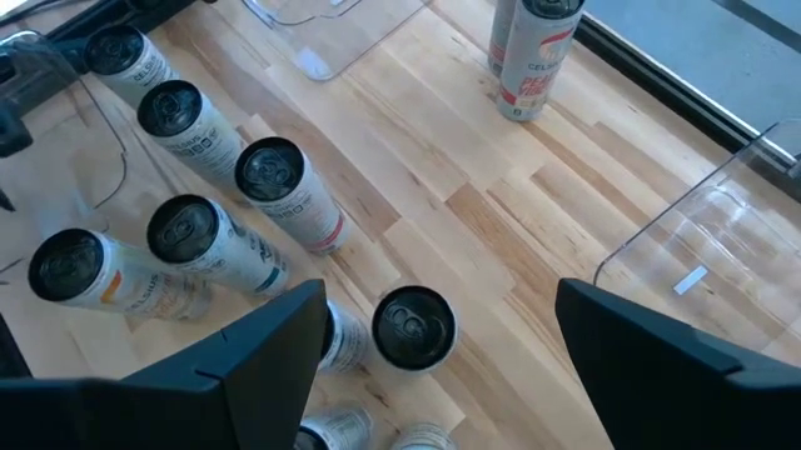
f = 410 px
If this photo were flipped upside down, would the soda can near (x=202, y=241) appear below the white can near (x=127, y=61)?
=> no
Suppose the picture is rotated 270 degrees clockwise. Is the soda can near (x=202, y=241) then in the bottom or top half?
=> bottom
In a left-right flipped copy of this image, is the gripper to the right or left of the soda can near (x=202, y=241)?
=> left
Is the white can near (x=127, y=61) lost if only the right half of the frame is kept?
=> yes
